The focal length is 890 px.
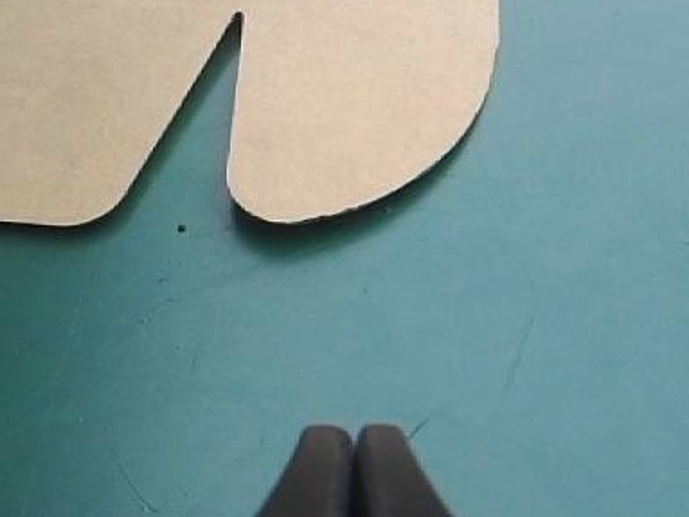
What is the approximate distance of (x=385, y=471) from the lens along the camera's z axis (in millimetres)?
104

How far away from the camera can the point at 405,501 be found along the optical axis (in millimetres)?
96

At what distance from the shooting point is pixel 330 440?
112mm

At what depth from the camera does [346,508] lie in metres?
0.097
